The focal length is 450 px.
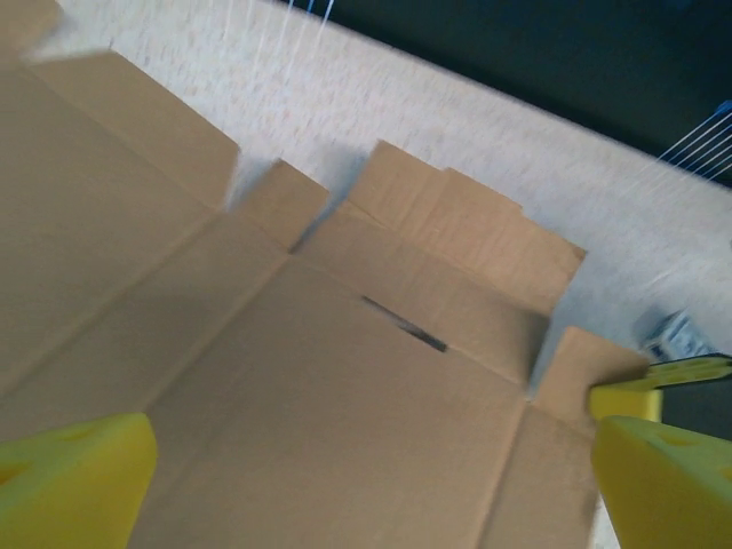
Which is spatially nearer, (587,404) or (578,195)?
(587,404)

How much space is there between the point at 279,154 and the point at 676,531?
0.31 meters

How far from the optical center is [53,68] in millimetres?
284

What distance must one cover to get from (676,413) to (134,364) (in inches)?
10.01

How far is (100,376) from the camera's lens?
209mm

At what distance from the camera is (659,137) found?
1.958 ft

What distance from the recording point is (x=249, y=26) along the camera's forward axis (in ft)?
1.27

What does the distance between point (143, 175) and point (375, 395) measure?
192 millimetres

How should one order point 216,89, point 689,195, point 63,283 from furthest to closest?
1. point 689,195
2. point 216,89
3. point 63,283

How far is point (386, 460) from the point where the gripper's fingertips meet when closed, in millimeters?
145

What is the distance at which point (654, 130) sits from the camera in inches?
23.12

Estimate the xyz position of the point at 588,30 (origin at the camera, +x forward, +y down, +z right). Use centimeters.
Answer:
(47.2, -26.1, 23.8)

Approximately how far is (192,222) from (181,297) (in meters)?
0.05

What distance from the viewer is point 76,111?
0.903ft

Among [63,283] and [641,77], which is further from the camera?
[641,77]

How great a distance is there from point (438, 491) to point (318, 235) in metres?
0.17

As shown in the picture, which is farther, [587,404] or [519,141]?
[519,141]

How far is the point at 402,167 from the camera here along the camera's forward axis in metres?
0.30

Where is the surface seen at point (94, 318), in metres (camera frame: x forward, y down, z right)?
(0.221, 0.022, -0.136)

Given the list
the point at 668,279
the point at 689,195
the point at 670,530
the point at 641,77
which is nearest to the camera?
the point at 670,530

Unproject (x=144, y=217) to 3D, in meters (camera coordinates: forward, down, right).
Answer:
(0.258, -0.033, -0.129)

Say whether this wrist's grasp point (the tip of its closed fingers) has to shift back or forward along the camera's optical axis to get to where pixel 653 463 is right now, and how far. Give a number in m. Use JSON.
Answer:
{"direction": "back", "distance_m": 0.019}

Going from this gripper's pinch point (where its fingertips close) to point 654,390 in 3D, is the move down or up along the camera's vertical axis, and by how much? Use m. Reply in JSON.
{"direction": "down", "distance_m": 0.019}

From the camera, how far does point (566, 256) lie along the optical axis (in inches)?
11.31

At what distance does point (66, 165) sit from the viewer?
25.6 centimetres

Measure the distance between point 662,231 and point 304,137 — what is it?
426 mm

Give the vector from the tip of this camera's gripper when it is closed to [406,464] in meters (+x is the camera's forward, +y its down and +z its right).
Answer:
(0.131, 0.062, 0.019)
